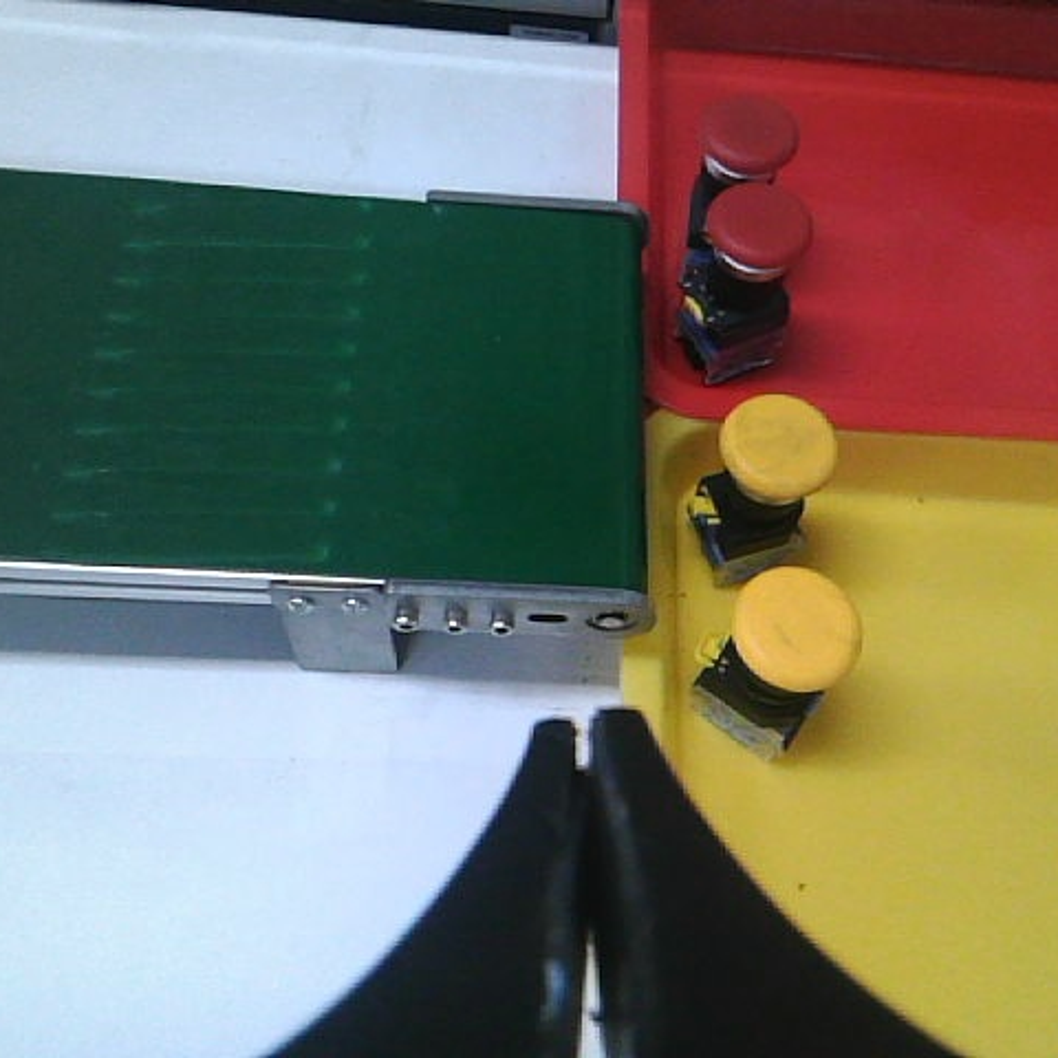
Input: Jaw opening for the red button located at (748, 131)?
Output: ~3.6 cm
